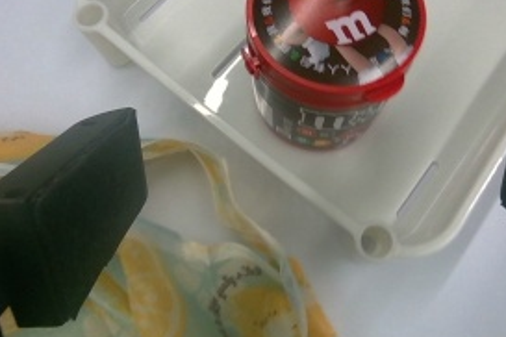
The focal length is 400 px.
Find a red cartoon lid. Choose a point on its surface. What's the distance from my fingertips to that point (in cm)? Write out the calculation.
Where the fingertips would meet: at (332, 146), depth ≈ 11.2 cm
Red cartoon lid: at (336, 4), depth ≈ 14.0 cm
Forward = object depth − fingertip depth = 14.0 − 11.2 = 2.8 cm
Right of the fingertips ≈ 0.4 cm
Down from the fingertips ≈ -4.9 cm
Total distance = √(forward² + right² + down²) = √(2.8² + 0.4² + (-4.9)²) = 5.7 cm
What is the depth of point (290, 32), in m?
0.137
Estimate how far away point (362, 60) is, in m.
0.135
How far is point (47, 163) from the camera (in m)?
0.069
